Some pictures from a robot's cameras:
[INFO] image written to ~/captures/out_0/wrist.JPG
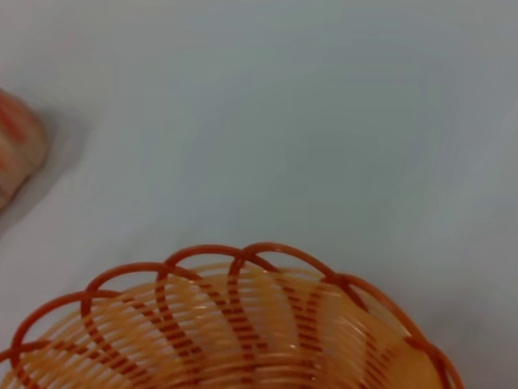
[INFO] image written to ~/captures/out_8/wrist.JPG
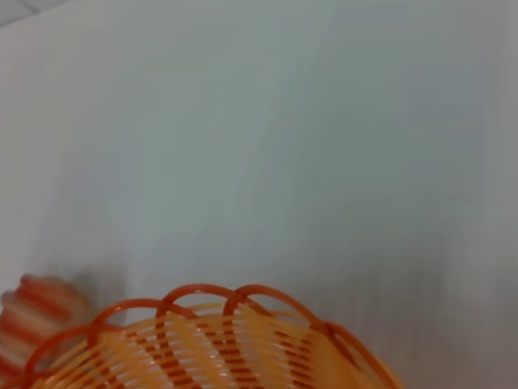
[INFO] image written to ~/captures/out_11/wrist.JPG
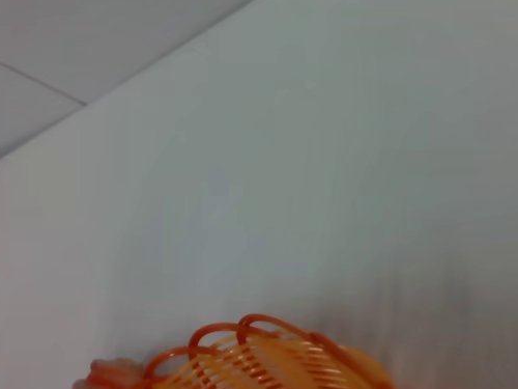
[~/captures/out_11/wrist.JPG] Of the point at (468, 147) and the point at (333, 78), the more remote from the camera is the point at (333, 78).
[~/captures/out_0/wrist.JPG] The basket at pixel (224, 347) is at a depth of 24.0 centimetres.
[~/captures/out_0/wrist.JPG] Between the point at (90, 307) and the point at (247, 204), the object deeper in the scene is the point at (247, 204).
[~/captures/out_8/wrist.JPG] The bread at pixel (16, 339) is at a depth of 33.0 centimetres.
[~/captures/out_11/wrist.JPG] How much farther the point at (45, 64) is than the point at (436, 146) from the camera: 23.0 centimetres.
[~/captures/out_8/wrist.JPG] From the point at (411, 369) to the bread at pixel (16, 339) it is 20.5 centimetres.
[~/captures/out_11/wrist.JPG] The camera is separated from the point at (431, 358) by 23.4 centimetres.
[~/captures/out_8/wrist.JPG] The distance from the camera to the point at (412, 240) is 25.4 centimetres.
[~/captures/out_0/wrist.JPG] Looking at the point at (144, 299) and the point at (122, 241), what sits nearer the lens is the point at (144, 299).
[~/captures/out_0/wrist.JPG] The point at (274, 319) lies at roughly 23.4 centimetres from the camera.
